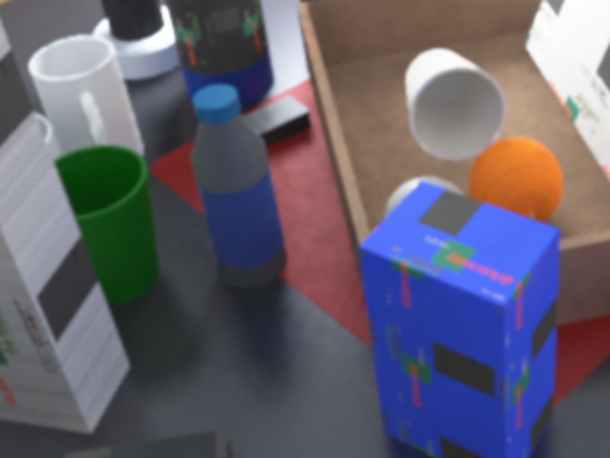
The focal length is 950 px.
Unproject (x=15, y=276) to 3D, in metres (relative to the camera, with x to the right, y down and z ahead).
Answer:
(-0.162, 0.026, 0.569)

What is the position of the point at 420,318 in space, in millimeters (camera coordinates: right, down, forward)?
(64, 49, 523)

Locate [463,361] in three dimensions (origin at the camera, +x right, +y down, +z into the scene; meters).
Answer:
(0.087, 0.073, 0.522)

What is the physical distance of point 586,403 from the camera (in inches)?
24.37

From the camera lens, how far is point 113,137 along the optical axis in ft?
2.780

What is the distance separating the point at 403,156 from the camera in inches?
32.79

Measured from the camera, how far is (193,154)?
0.680 meters

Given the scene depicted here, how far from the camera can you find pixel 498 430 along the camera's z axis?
1.779 ft

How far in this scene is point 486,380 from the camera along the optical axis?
520mm

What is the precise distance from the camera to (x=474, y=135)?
739mm

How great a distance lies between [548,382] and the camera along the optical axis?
58.1cm

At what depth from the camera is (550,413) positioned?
608 millimetres
